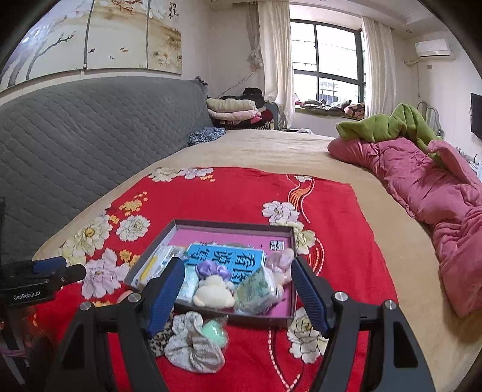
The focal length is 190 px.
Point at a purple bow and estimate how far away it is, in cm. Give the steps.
Location: (206, 268)
Endpoints: (195, 269), (229, 271)
Span in the image = √((229 - 195)² + (271 - 269)²) = 34 px
Real span ≈ 5.9 cm
Depth = focal length × real span / span in the image = 190 × 5.9 / 34 = 33.0 cm
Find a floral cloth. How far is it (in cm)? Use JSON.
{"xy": [333, 236], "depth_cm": 40.1}
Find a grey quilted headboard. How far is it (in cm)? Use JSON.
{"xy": [98, 118], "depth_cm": 57.5}
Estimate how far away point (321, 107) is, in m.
2.32
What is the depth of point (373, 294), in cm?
25.5
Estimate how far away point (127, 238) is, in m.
0.42
